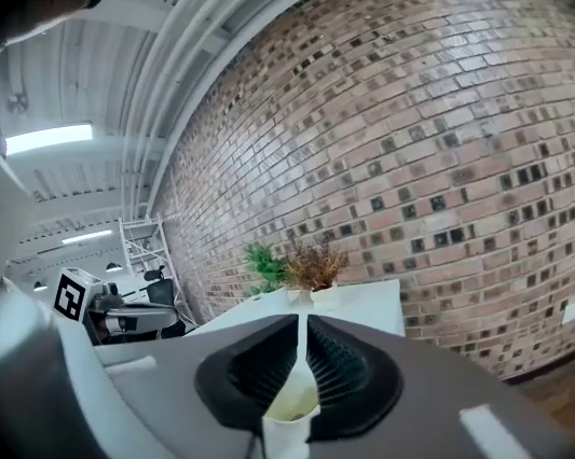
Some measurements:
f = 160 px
Say which is more distant from the camera: pixel column 233, row 221 or pixel column 360, row 261.
=> pixel column 233, row 221
Which of pixel column 379, row 286 and pixel column 215, row 307 is at the greater distance from the camera?
=> pixel column 215, row 307
How far is pixel column 215, row 307 from pixel column 260, row 230? Use centimeters. Just the number.
=> 116.8
Estimate the distance that separates pixel column 267, row 179 and pixel column 379, row 286. Use centimeters. Just the number.
=> 69.5
From this vantage point, how far off is pixel column 267, row 179? Use centimeters. Just the number.
=> 80.5
closest to cam between pixel column 260, row 230 and pixel column 223, row 193?
=> pixel column 260, row 230
